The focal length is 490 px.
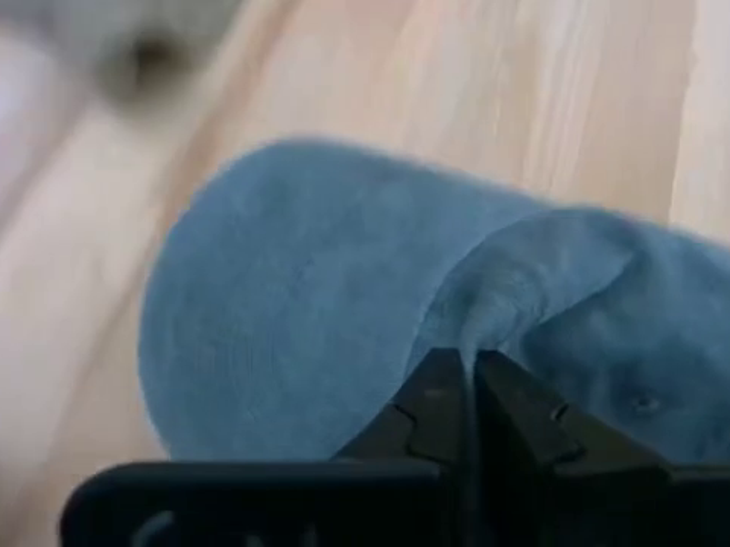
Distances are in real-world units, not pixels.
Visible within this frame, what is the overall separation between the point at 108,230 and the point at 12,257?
0.097 ft

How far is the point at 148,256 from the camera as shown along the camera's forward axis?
0.584ft

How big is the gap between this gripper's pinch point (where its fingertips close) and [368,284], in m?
0.035

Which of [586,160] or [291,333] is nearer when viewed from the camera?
[291,333]

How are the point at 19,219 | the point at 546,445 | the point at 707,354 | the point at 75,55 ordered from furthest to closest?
the point at 75,55 → the point at 19,219 → the point at 707,354 → the point at 546,445

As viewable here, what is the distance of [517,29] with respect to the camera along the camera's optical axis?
0.233 m

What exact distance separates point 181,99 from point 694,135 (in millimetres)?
233

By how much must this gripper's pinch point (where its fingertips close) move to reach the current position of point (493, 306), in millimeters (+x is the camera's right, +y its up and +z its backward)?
(9, 12, -7)

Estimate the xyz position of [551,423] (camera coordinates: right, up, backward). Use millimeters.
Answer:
(26, -21, -66)

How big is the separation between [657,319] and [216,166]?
0.519 ft

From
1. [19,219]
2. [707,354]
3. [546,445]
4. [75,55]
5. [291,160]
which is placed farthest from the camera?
[75,55]

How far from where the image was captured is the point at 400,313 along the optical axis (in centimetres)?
12.6

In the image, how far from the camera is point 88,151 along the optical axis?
189mm

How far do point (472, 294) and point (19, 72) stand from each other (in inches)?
7.48

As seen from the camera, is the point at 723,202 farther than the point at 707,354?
Yes

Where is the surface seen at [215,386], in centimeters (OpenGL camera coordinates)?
(-3.8, -2.9, -13.0)

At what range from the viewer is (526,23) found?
0.235 meters

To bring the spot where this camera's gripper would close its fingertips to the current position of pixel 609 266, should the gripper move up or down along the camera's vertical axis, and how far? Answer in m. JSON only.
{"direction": "up", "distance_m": 0.021}

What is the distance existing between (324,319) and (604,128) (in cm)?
17.1

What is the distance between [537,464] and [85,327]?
156 millimetres

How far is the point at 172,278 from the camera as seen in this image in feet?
0.462

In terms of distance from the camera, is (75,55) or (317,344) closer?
(317,344)

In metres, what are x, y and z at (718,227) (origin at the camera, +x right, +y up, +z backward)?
(0.161, 0.021, -0.209)

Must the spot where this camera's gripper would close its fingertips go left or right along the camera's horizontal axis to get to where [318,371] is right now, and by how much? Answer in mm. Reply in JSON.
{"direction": "left", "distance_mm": 33}

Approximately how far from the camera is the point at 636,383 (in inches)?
4.57

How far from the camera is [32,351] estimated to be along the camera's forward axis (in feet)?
0.541

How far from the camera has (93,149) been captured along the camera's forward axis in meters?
0.189
